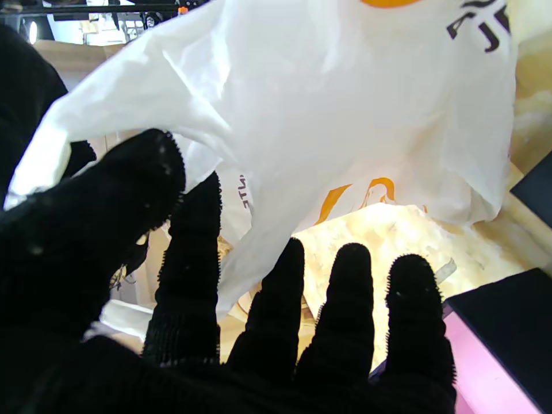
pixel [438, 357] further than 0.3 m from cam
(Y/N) N
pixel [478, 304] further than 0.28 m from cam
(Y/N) N
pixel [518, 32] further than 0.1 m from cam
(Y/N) Y
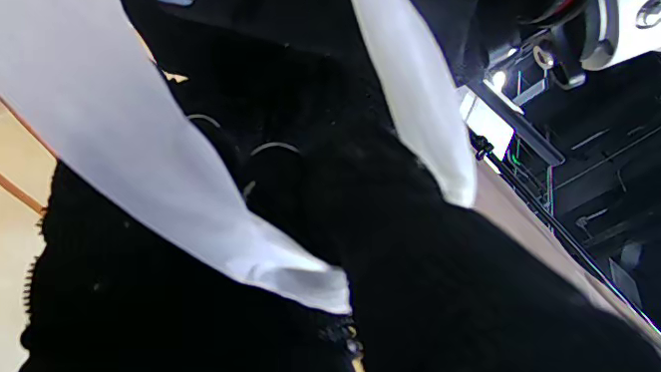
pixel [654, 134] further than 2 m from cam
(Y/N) Y
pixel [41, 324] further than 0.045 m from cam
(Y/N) Y
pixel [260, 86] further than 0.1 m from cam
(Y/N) Y
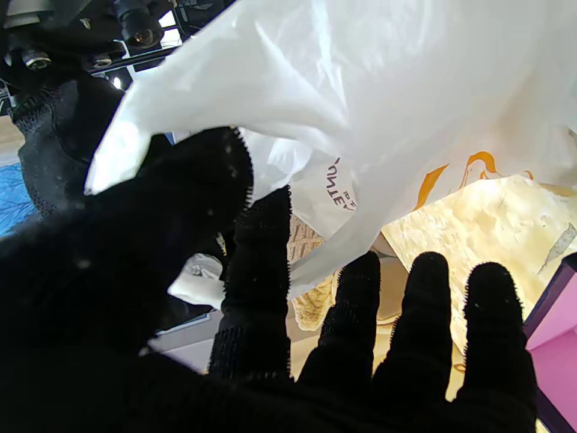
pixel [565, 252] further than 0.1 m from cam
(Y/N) Y
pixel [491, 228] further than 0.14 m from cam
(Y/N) Y
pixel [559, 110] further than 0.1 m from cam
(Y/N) Y
